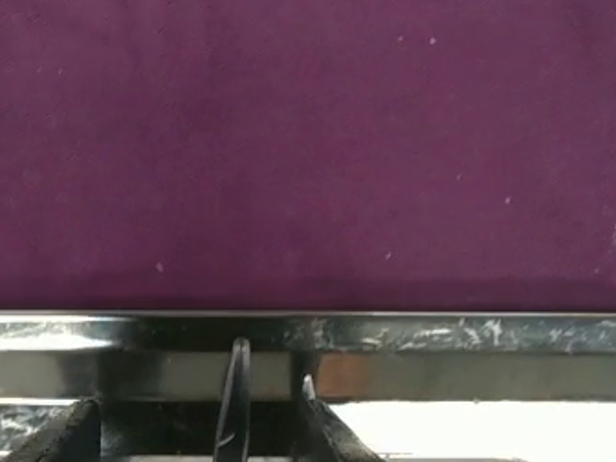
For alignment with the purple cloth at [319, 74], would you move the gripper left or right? right
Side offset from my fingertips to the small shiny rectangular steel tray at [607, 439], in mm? right: 89
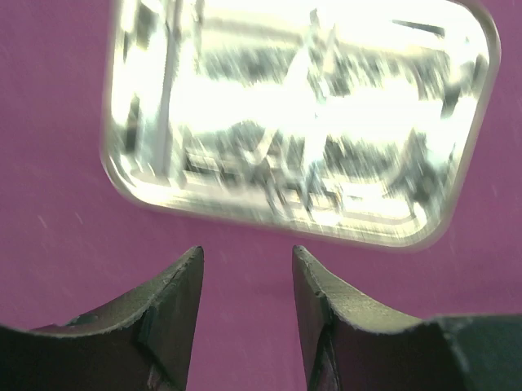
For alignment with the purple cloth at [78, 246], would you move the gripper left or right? left
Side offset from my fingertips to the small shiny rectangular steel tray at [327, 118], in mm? right: 51
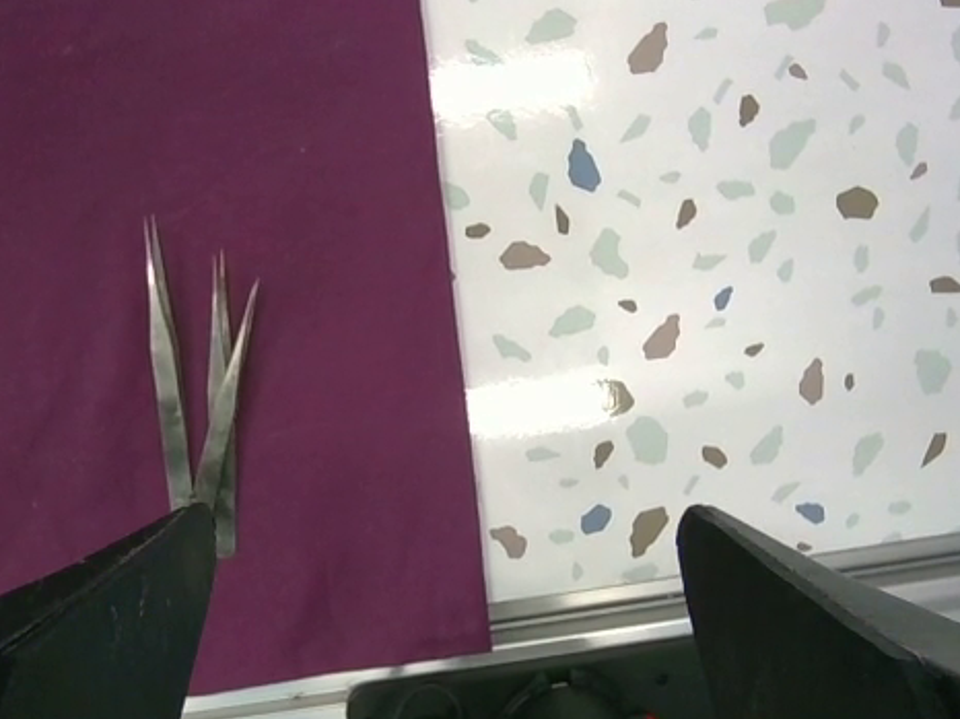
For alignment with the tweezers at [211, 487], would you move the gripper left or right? left
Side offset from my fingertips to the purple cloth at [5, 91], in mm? left: 171
